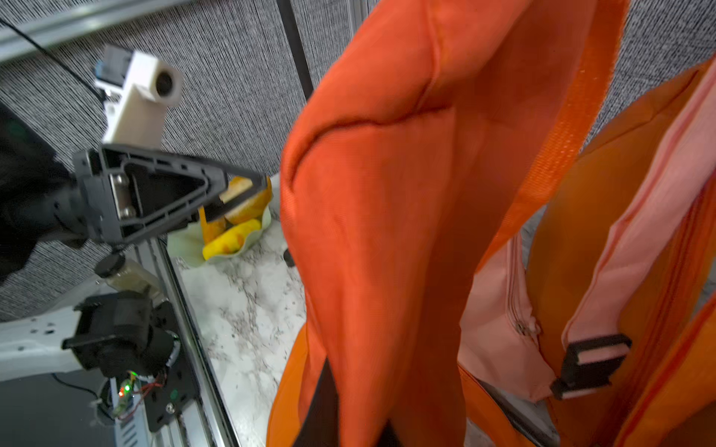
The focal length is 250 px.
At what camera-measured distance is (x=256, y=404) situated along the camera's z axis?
1.206 feet

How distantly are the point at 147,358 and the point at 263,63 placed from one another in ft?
1.964

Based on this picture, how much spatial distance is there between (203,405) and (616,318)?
50.6 cm

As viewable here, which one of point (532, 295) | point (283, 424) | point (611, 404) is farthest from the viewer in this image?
point (283, 424)

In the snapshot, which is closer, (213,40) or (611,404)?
(611,404)

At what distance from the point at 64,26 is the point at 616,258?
717mm

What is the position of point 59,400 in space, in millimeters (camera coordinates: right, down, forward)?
(-475, 282, 411)

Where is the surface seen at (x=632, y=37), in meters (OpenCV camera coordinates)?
(0.426, -0.252, 0.376)

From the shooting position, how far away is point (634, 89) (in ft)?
1.320

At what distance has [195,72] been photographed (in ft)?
1.748

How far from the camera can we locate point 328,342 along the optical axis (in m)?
0.063

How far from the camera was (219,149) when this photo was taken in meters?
0.633

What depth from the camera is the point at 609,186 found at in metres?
0.189

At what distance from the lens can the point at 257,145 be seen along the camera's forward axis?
68.9cm

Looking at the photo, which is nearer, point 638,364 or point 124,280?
point 638,364

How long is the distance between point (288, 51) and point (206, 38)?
18.9 cm

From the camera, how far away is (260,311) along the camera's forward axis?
0.460 metres
